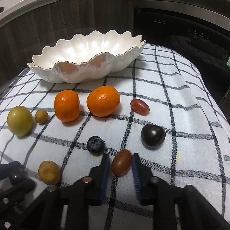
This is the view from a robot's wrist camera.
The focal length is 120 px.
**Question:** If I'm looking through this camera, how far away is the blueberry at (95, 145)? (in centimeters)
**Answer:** Approximately 12.6 centimeters.

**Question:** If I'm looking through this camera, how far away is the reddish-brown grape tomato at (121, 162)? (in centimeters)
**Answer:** Approximately 10.8 centimeters.

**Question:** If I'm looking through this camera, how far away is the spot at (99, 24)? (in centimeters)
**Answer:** Approximately 51.5 centimeters.

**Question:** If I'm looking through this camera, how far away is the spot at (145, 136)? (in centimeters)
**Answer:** Approximately 12.8 centimeters.

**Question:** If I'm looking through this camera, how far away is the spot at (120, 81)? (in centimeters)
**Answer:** Approximately 23.1 centimeters.

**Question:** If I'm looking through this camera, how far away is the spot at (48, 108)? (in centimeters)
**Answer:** Approximately 19.2 centimeters.

